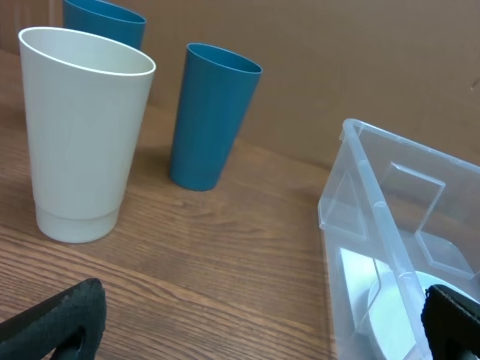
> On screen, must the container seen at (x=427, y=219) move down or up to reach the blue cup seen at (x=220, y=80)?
up
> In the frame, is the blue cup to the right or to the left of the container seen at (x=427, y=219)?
left
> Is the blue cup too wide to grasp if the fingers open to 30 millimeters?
yes
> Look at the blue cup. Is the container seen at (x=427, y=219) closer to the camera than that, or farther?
farther
